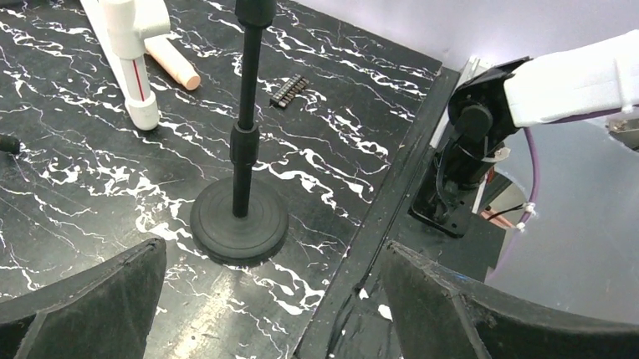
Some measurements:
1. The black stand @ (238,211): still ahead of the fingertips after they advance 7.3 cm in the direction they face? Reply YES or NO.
YES
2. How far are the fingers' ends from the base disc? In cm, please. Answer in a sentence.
The gap is 23.4 cm.
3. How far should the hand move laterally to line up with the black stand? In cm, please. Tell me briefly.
Around 3.9 cm left.
